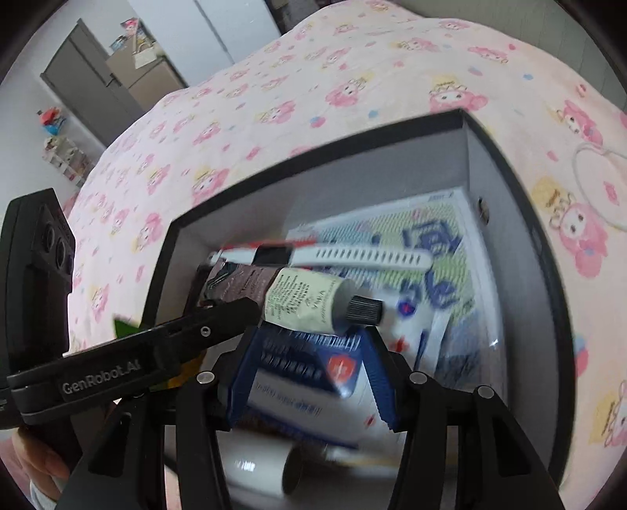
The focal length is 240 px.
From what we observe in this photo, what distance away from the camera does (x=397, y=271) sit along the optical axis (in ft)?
0.529

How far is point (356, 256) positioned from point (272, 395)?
10.9 centimetres

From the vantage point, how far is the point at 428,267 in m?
0.150

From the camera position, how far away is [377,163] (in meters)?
0.158

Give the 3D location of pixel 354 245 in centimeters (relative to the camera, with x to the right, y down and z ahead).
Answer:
(3.2, -1.7, 17.4)

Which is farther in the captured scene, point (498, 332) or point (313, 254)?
point (313, 254)

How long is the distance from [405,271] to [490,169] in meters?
0.091

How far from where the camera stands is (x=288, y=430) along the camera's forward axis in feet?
0.388

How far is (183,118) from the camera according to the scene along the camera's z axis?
57.0cm

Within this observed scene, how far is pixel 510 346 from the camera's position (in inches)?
4.15

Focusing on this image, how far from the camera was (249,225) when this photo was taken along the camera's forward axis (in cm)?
23.4

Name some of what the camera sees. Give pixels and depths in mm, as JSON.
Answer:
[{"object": "dotted sheet", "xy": [443, 243], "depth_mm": 152}, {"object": "white roll", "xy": [259, 467], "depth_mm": 102}, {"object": "white watch strap", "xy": [365, 257], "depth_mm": 168}, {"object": "tube", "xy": [306, 302], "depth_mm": 129}]

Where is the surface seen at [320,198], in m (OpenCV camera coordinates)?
(0.008, -0.058, 0.196)

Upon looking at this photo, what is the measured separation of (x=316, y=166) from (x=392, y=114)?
17.9 cm

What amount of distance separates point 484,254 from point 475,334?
2.16 inches

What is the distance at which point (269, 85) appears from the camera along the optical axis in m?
0.503

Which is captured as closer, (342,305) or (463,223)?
(342,305)

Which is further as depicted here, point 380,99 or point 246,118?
point 246,118
